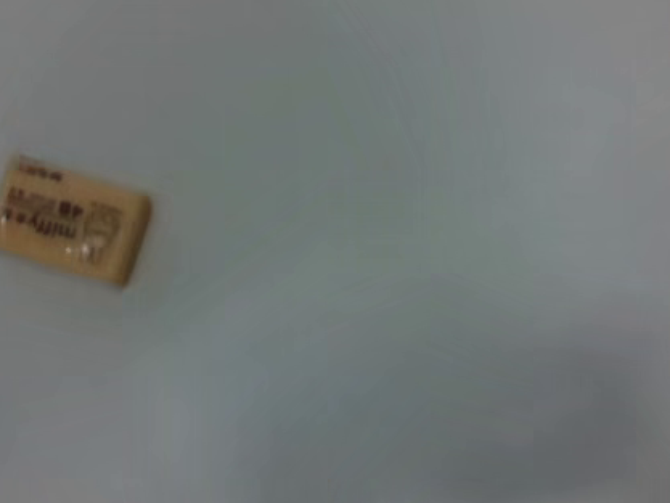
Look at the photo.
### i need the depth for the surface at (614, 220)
22.7 centimetres.

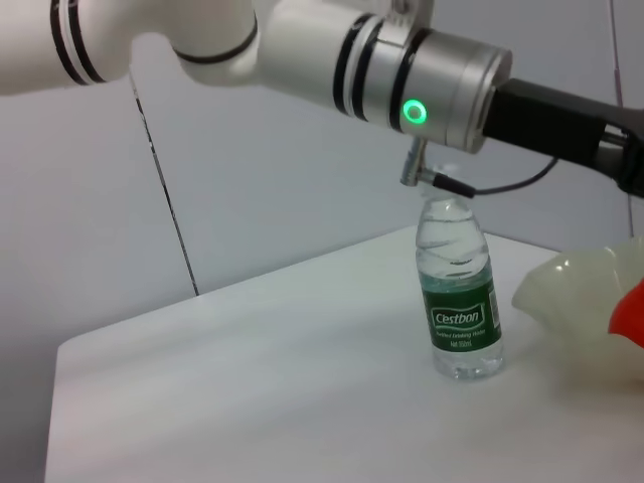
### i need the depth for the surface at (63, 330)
84.6 centimetres.

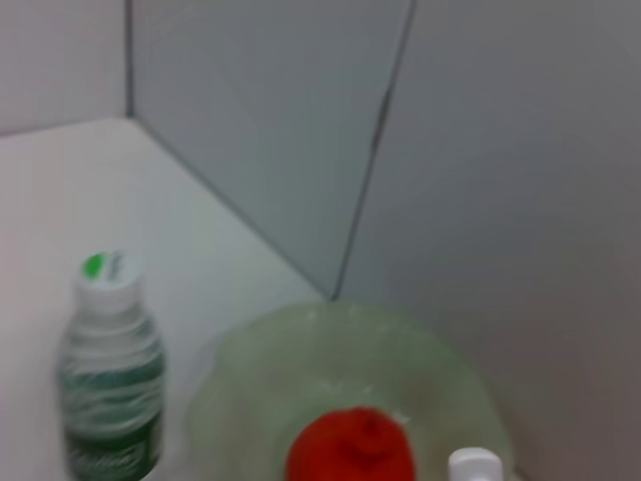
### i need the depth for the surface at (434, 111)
42.0 centimetres.

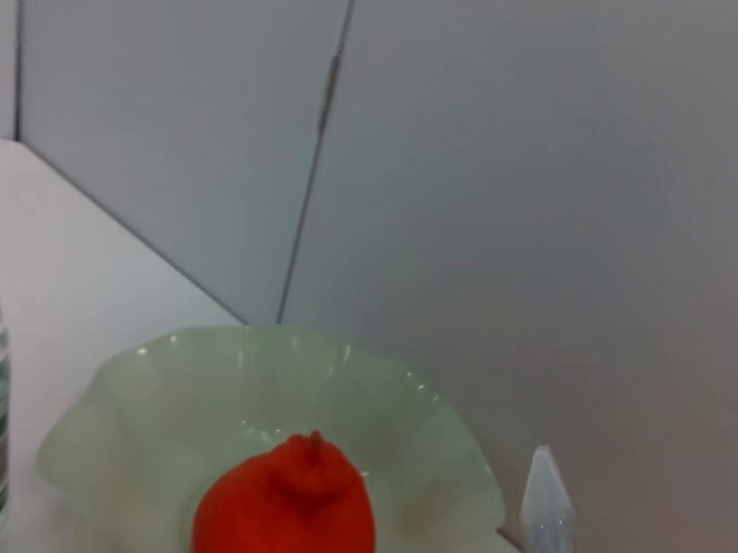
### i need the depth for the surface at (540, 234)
35.1 centimetres.

